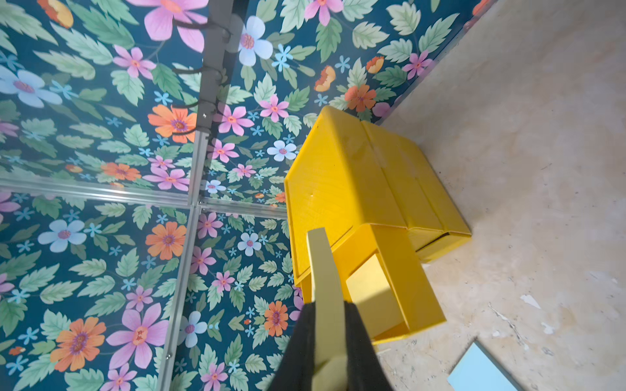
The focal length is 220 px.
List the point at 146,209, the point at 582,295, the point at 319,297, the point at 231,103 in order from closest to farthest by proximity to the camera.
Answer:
the point at 319,297
the point at 582,295
the point at 231,103
the point at 146,209

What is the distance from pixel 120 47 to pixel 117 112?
0.15 meters

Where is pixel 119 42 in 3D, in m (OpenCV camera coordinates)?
(-0.343, -0.232, 0.366)

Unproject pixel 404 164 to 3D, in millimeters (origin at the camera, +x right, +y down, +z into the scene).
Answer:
(132, -40, 356)

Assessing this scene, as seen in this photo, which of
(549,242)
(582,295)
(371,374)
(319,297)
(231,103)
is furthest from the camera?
(231,103)

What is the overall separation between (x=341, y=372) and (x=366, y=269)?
247 mm

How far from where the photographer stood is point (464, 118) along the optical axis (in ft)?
1.24

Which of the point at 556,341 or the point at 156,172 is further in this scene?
the point at 156,172

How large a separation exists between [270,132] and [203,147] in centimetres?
17.3

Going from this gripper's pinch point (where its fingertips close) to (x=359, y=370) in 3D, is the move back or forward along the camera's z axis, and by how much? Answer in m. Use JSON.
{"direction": "back", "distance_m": 0.038}

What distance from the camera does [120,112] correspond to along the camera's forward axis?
1.537 feet

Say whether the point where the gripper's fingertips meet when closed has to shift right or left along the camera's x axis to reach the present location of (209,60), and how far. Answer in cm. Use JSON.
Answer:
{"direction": "left", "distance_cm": 20.0}

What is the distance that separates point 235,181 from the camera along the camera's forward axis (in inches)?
30.05

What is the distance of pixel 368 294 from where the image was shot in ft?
0.94

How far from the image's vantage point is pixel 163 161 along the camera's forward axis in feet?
2.00

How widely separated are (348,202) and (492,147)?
0.25 m

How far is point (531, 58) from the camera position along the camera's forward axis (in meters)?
0.31

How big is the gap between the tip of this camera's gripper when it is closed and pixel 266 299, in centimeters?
82.4

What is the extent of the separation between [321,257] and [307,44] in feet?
1.43

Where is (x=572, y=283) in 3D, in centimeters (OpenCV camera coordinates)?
(28.2, 9.9, 24.7)

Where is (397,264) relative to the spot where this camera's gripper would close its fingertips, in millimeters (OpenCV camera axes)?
(76, 20, 130)

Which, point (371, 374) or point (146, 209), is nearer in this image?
point (371, 374)

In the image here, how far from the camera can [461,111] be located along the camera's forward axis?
385mm

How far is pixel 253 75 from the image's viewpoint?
1.507 ft

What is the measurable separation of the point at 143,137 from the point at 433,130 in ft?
2.17

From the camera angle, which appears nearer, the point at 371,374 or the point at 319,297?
the point at 371,374

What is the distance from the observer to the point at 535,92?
300mm
